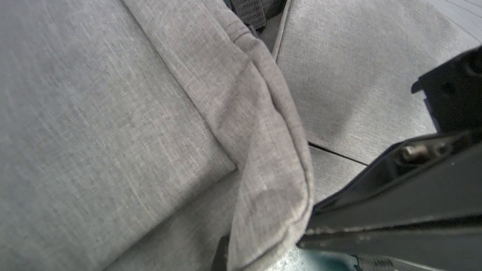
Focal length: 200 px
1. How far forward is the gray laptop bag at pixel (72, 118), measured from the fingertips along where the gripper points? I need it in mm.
19 millimeters.
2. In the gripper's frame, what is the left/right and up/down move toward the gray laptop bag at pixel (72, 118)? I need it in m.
Left by 0.069 meters / up by 0.056 meters.
